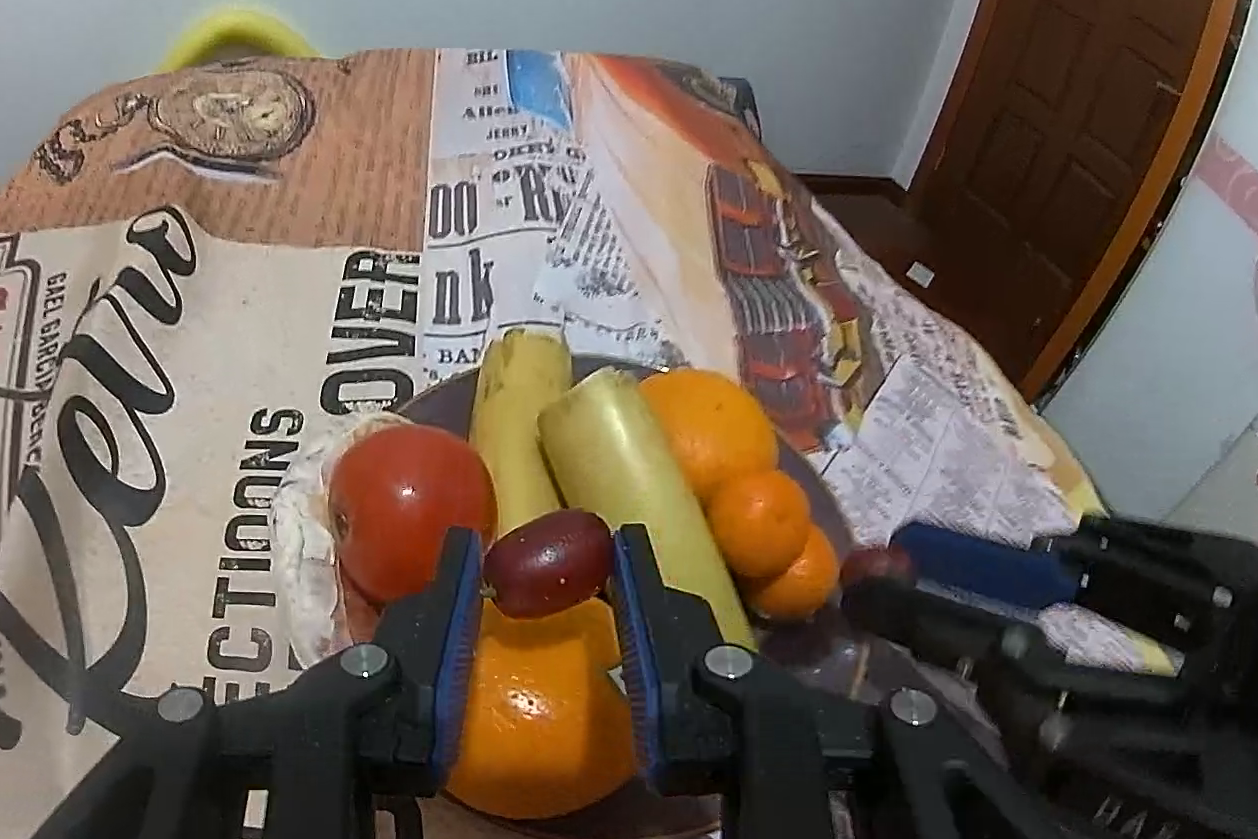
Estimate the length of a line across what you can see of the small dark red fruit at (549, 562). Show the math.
Actual span ≈ 1.8 cm
Edges: (531, 521), (569, 607)
Span in the image = sqrt((569 - 531)^2 + (607 - 521)^2) = 94 px
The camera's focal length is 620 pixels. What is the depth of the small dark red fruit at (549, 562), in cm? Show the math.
Depth = focal length * actual span / span in the image = 620 * 1.8 / 94 = 11.9 cm
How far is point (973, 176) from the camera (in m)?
1.623
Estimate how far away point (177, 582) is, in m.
0.180
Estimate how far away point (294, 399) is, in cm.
24.9
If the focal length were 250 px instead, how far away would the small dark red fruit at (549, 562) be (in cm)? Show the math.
Depth = focal length * actual span / span in the image = 250 * 1.8 / 94 = 4.8 cm
